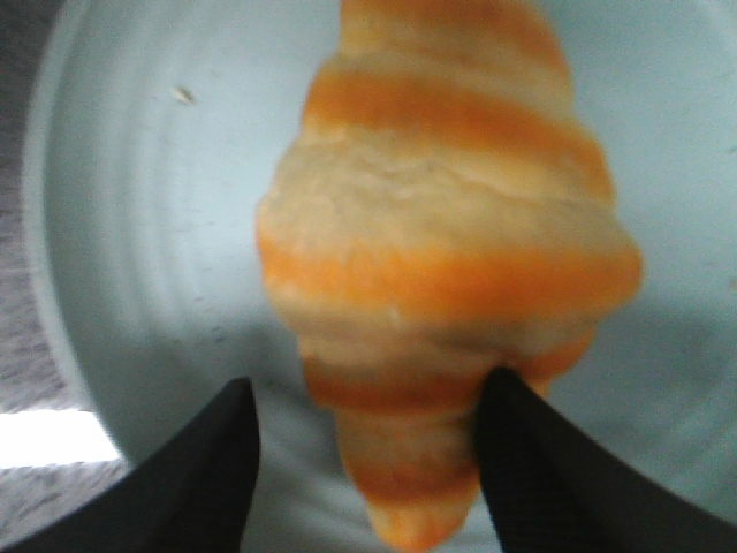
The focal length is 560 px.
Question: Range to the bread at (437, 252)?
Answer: 10.3 centimeters

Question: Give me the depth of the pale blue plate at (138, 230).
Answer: 14.3 centimeters

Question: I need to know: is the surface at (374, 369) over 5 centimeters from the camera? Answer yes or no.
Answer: yes

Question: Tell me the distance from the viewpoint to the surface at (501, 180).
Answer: 11.1 centimeters

